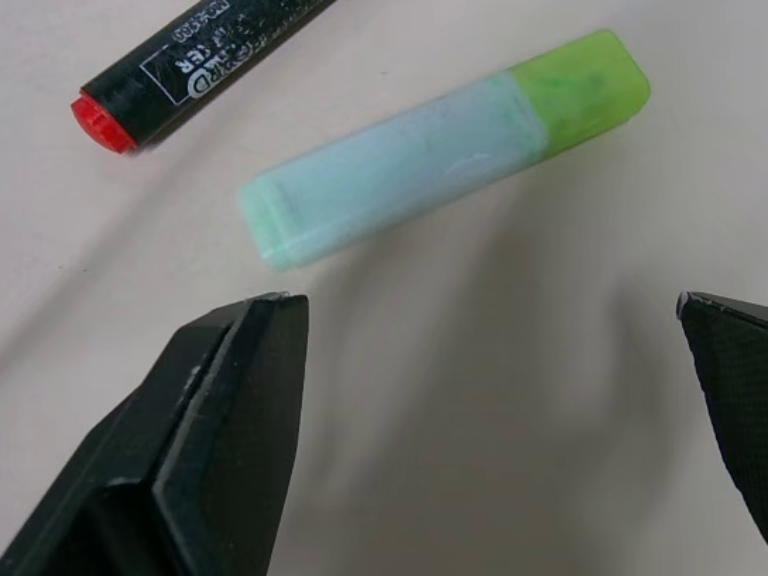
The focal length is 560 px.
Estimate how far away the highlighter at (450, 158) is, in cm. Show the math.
True size ≈ 2.5 cm
Edge pixels: (426, 104), (465, 193)
Size in pixels = √((465 − 426)² + (193 − 104)²) = 97 px
Distance = focal length × true size / size in pixels = 560 × 2.5 / 97 = 14.4 cm
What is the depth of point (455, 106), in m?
0.145
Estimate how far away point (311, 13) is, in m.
0.155
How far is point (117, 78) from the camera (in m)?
0.125
